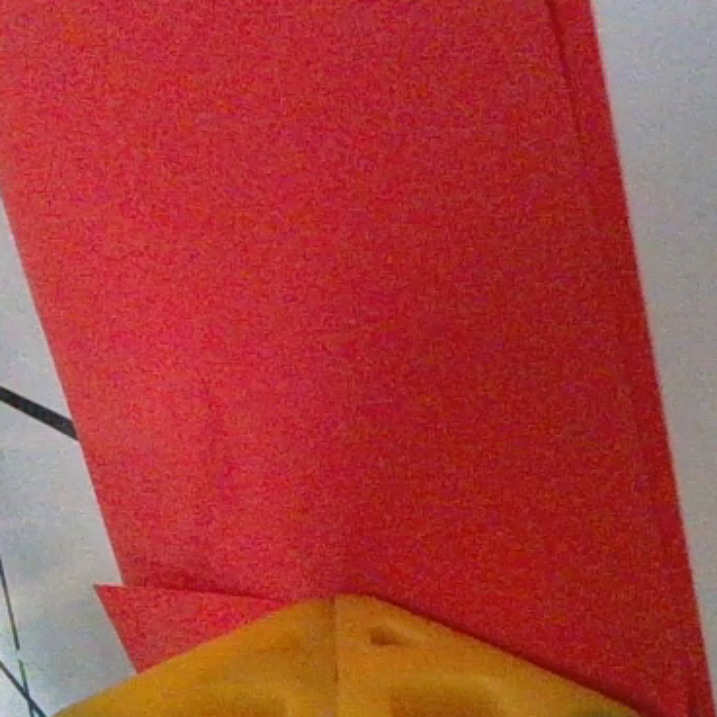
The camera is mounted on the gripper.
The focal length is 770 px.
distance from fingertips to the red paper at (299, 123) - 6.0 cm
